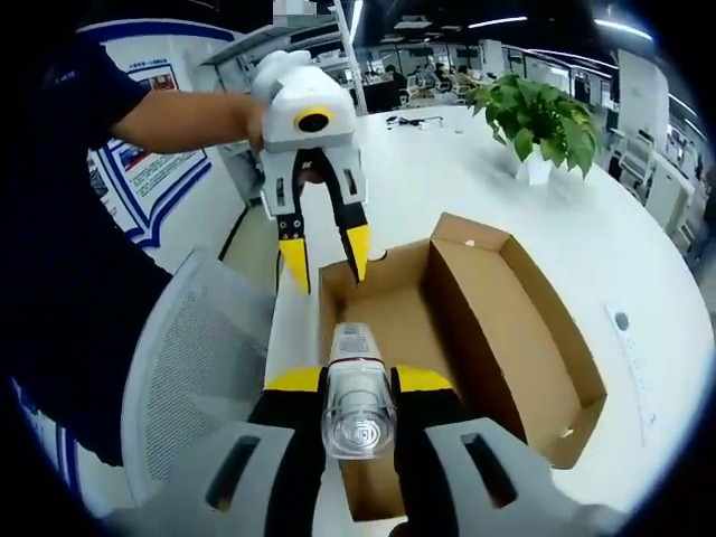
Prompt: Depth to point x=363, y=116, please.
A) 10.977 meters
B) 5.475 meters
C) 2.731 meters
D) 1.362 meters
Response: D)

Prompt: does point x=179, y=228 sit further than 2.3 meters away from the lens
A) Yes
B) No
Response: B)

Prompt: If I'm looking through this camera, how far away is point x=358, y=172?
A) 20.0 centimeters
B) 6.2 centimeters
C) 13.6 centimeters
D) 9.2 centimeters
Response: A)

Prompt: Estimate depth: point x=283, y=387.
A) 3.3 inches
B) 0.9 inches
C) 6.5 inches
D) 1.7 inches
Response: A)

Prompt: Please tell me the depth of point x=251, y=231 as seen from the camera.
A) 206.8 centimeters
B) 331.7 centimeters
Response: A)

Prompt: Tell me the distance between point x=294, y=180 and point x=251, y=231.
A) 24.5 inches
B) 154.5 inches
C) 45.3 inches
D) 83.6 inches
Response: D)

